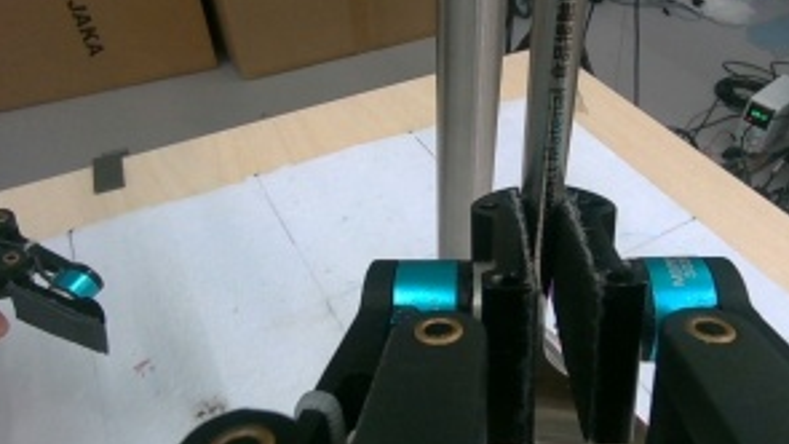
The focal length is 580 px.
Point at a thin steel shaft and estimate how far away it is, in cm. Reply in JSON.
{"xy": [480, 12], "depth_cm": 16.1}
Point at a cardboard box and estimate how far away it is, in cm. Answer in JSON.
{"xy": [60, 12], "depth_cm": 149.0}
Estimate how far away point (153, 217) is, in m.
0.394
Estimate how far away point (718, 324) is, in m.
0.070
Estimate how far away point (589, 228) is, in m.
0.094
